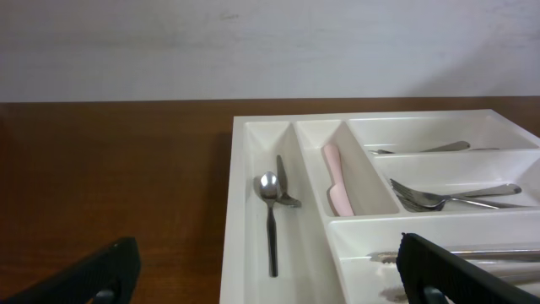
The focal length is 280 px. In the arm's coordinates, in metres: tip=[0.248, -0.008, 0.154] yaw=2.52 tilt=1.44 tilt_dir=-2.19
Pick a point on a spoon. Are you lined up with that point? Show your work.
Spoon: at (268, 186)
Going straight down, the gripper lands: below the image
Offset right in the image ≈ 0.000 m
Offset up in the image ≈ 0.196 m
Image right, in the arm's axes = (cos(yaw), sin(yaw)) = (cos(2.52), sin(2.52)) = (-0.813, 0.582)
Image up, in the arm's axes = (-sin(yaw), cos(yaw)) = (-0.582, -0.813)
Move = offset right × image right + offset up × image up = 0.000 × (-0.813, 0.582) + 0.196 × (-0.582, -0.813) = (-0.114, -0.159) m
New position = tip + move = (0.248, -0.008) + (-0.114, -0.159) = (0.134, -0.167) m
Distance to move = √((-0.114)² + (-0.159)²) = 0.196 m
Lined up (within 0.02 m)? 0.196 ≥ 0.02, so no
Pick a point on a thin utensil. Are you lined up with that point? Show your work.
Thin utensil: at (285, 199)
Going straight down, the gripper lands: below the image
Offset right in the image ≈ 0.021 m
Offset up in the image ≈ 0.191 m
Image right, in the arm's axes = (cos(yaw), sin(yaw)) = (cos(2.52), sin(2.52)) = (-0.813, 0.582)
Image up, in the arm's axes = (-sin(yaw), cos(yaw)) = (-0.582, -0.813)
Move = offset right × image right + offset up × image up = 0.021 × (-0.813, 0.582) + 0.191 × (-0.582, -0.813) = (-0.128, -0.143) m
New position = tip + move = (0.248, -0.008) + (-0.128, -0.143) = (0.120, -0.151) m
Distance to move = √((-0.128)² + (-0.143)²) = 0.192 m
Lined up (within 0.02 m)? 0.192 ≥ 0.02, so no
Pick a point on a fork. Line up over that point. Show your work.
Fork: at (430, 199)
Going straight down, the gripper lands: below the image
Offset right in the image ≈ 0.200 m
Offset up in the image ≈ 0.189 m
Image right, in the arm's axes = (cos(yaw), sin(yaw)) = (cos(2.52), sin(2.52)) = (-0.813, 0.582)
Image up, in the arm's axes = (-sin(yaw), cos(yaw)) = (-0.582, -0.813)
Move = offset right × image right + offset up × image up = 0.200 × (-0.813, 0.582) + 0.189 × (-0.582, -0.813) = (-0.273, -0.037) m
New position = tip + move = (0.248, -0.008) + (-0.273, -0.037) = (-0.025, -0.045) m
Distance to move = √((-0.273)² + (-0.037)²) = 0.275 m
Already lined up (within 0.02 m)? 0.275 ≥ 0.02, so no
